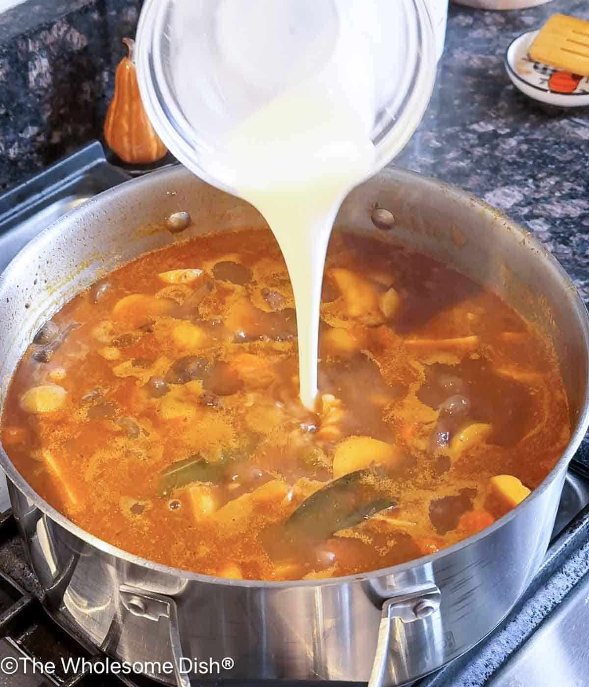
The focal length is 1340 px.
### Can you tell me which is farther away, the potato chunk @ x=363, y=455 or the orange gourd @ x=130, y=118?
The orange gourd, by depth.

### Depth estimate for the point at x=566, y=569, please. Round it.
About 0.70 m from the camera.

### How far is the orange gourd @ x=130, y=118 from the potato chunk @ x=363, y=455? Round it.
0.29 m or so.

